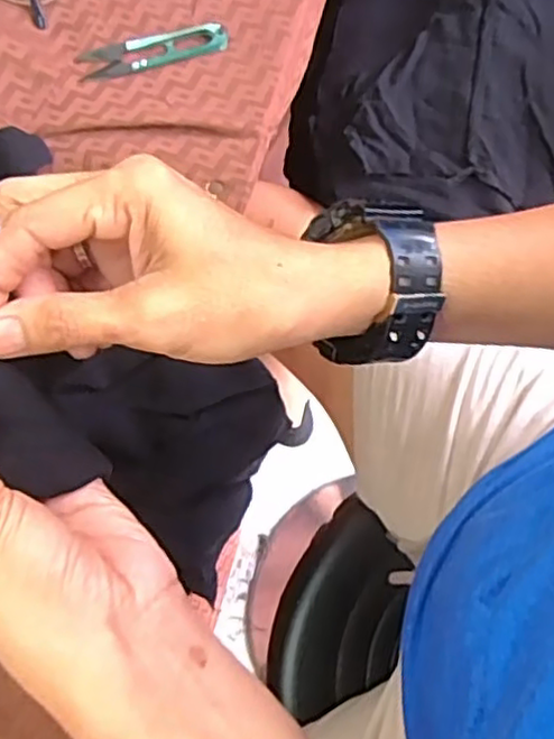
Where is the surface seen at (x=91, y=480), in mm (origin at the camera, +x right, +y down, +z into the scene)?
(-70, 41, 281)

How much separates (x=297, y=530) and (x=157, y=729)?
83.1 cm

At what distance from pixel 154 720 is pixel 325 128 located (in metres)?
0.484

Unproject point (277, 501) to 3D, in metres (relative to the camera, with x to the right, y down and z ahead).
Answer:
(0.001, 0.183, 1.049)

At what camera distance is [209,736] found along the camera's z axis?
0.242m

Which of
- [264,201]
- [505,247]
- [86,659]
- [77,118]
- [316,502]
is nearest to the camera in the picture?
[86,659]

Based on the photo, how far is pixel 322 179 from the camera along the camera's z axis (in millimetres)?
584

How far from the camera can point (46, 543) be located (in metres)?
0.233

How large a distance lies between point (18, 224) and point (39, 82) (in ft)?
0.916

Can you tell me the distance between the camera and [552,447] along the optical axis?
0.469 m

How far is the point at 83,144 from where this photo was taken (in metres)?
0.468

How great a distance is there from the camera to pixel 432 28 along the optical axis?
595mm

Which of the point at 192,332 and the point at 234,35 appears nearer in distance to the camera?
the point at 192,332

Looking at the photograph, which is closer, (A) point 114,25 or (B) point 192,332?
(B) point 192,332

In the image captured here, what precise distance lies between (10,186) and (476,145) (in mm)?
399

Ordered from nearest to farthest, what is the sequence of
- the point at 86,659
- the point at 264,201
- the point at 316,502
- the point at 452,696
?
the point at 86,659
the point at 452,696
the point at 264,201
the point at 316,502

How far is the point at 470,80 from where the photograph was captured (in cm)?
57.0

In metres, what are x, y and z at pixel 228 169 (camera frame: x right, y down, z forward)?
(-0.032, -0.130, 0.467)

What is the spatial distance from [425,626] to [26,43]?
45.5cm

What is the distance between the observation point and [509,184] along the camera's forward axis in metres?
0.546

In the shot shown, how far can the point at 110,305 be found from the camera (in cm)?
25.3

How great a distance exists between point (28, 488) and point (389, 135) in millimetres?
422

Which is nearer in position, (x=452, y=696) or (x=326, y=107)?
(x=452, y=696)
